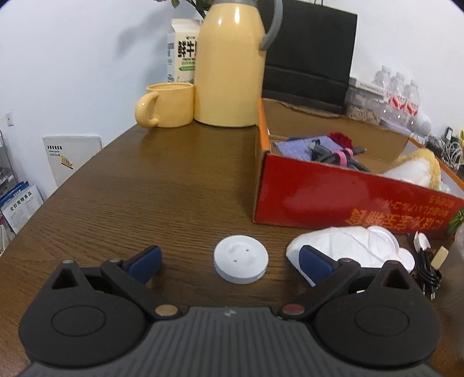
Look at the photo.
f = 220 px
In camera coordinates, the white disc at (x=241, y=259) has a depth of 0.152 metres.
Measured across, the white disc at (x=241, y=259) comes to 0.040 metres.
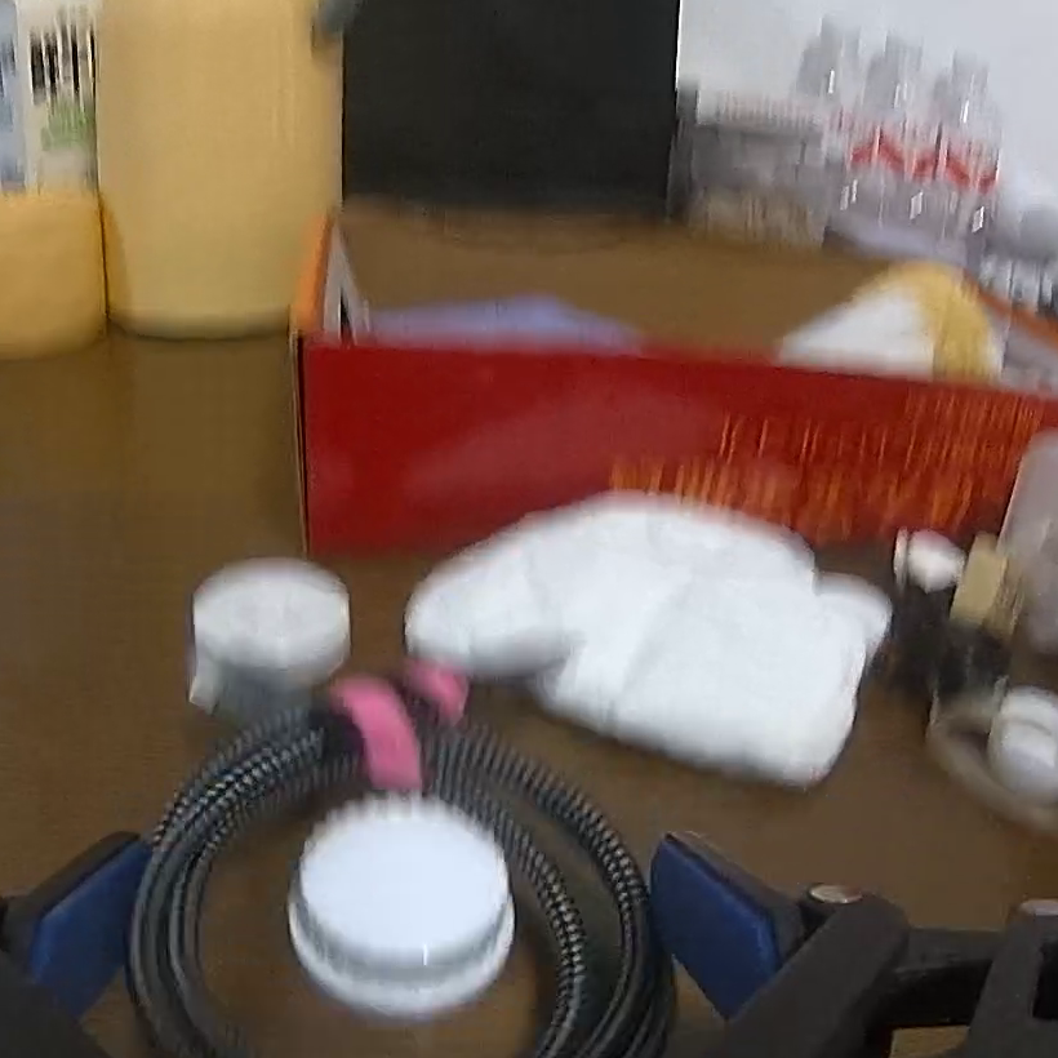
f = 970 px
In camera coordinates, the white round lid at (x=398, y=908) has a depth of 0.158 metres.
Measured across, the white round lid at (x=398, y=908) comes to 0.040 metres.
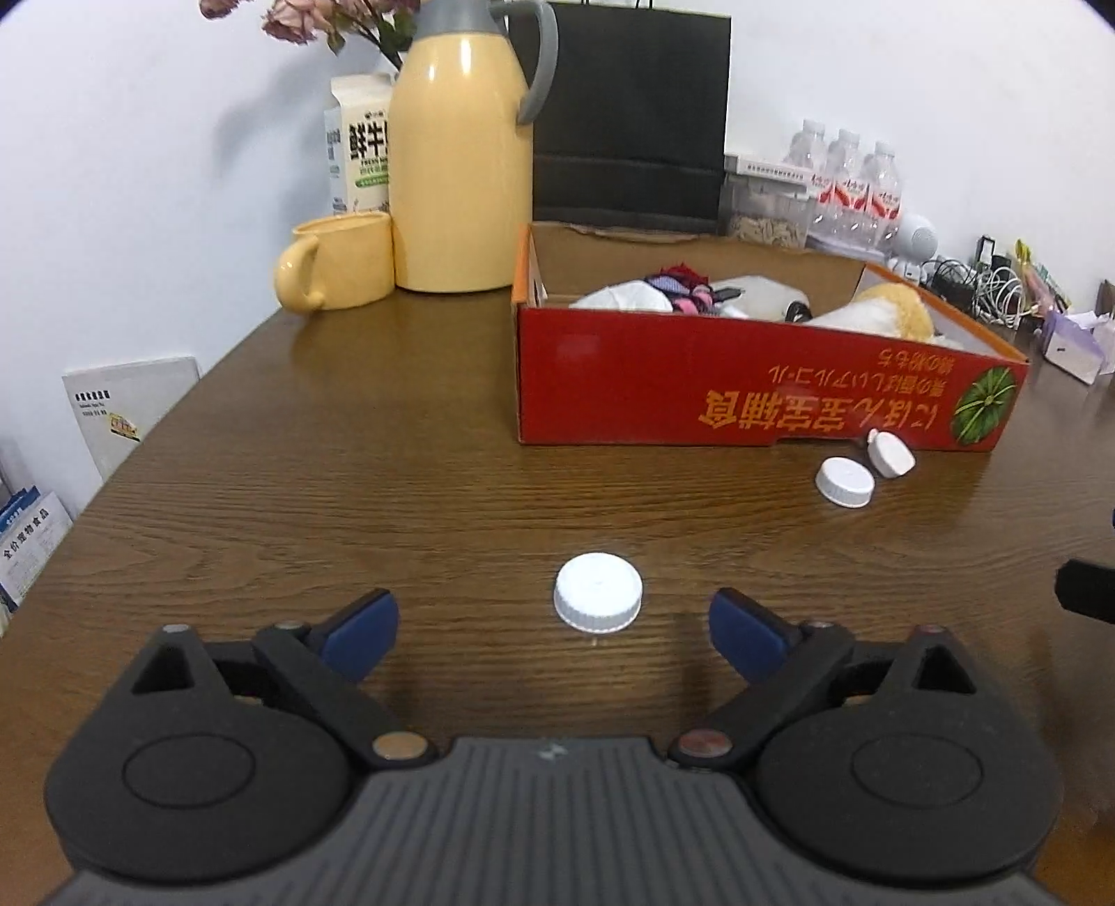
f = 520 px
In camera coordinates, the ribbed white round cap at (x=598, y=591) has a depth of 0.169 metres.
Measured across, the ribbed white round cap at (x=598, y=591) comes to 0.029 metres.
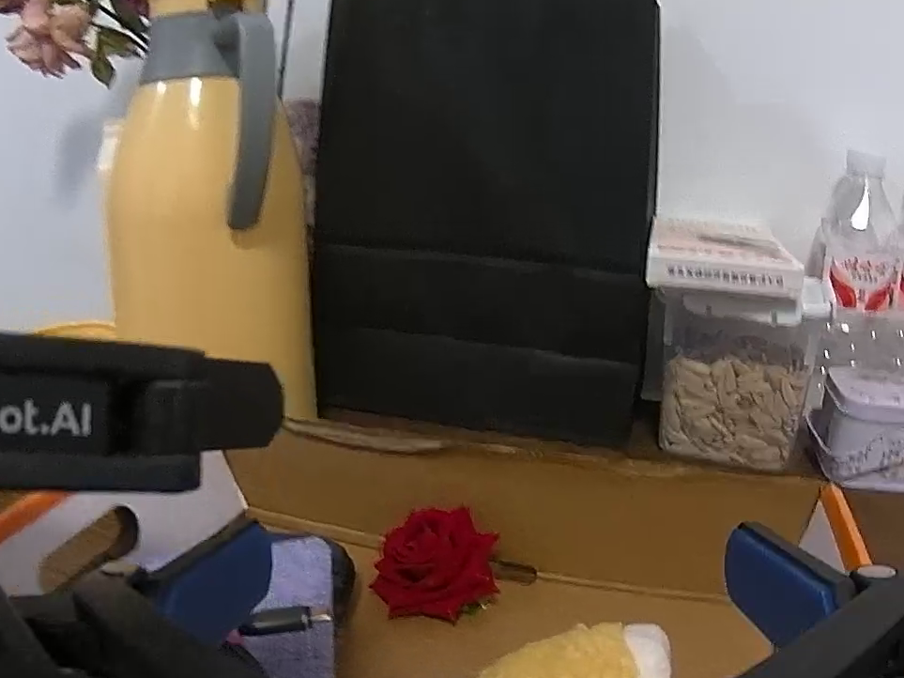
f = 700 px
In camera coordinates, the purple fabric pouch at (x=298, y=577) has a depth of 0.266 metres.
Measured across, the red rose at (x=436, y=562) comes to 0.054 metres.
